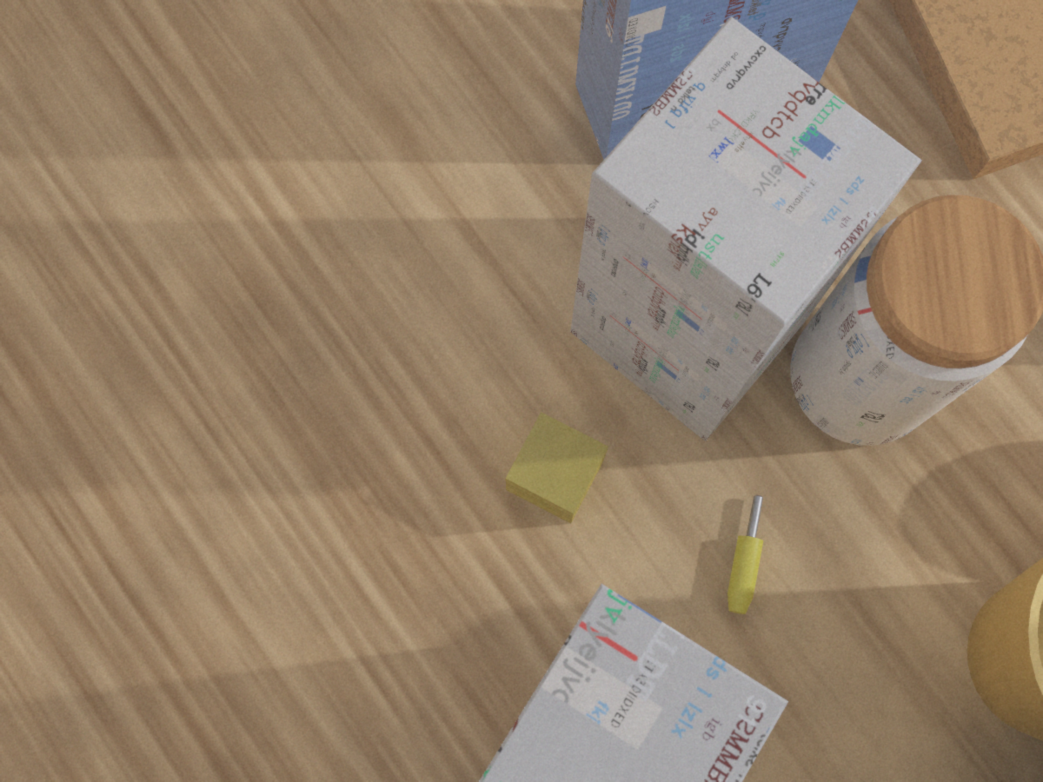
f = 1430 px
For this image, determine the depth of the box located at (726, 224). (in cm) 42.5 cm.
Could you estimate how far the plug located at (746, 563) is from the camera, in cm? 57.5 cm.
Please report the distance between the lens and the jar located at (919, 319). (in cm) 46.0 cm.
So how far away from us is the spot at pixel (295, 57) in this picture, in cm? 63.4 cm.
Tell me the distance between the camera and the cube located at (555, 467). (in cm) 56.3 cm.
